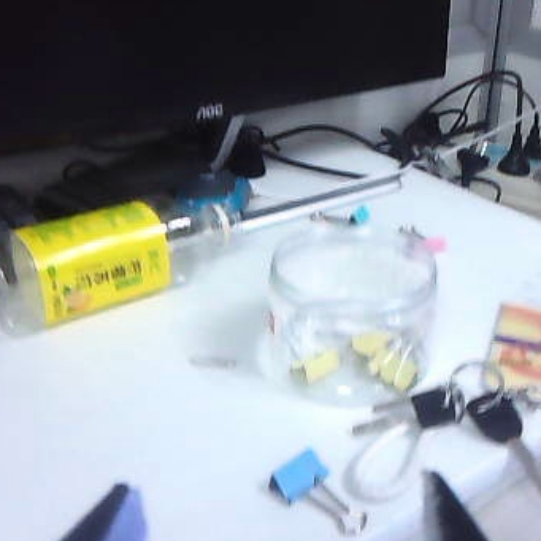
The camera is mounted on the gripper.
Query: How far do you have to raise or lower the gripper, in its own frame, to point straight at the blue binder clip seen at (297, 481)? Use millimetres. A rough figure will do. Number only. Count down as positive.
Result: 201
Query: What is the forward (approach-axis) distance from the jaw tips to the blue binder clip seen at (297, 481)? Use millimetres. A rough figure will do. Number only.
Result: 174
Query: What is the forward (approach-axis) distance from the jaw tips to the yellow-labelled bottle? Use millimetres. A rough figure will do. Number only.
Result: 303
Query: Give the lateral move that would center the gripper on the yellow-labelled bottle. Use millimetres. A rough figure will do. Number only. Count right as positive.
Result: -175
